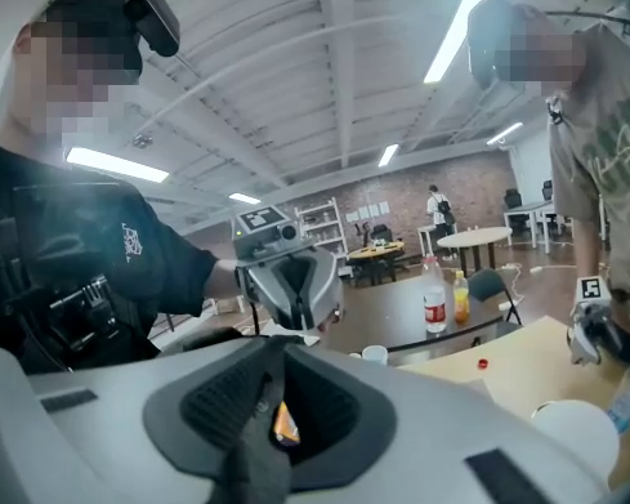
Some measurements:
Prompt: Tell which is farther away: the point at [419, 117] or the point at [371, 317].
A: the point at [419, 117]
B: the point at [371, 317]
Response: A

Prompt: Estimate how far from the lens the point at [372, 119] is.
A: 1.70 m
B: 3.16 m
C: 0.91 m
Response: B

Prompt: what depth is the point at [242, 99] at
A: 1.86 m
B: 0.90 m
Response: A

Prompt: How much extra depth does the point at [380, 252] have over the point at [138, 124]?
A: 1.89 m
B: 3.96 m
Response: A

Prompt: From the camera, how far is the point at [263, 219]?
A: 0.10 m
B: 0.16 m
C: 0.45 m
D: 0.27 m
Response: D

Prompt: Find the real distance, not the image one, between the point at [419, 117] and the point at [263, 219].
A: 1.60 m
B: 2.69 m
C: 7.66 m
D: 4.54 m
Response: D

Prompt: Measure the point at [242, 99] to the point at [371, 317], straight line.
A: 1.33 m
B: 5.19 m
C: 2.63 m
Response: C

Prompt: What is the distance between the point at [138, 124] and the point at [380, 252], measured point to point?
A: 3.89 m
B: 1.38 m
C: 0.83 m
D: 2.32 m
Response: A

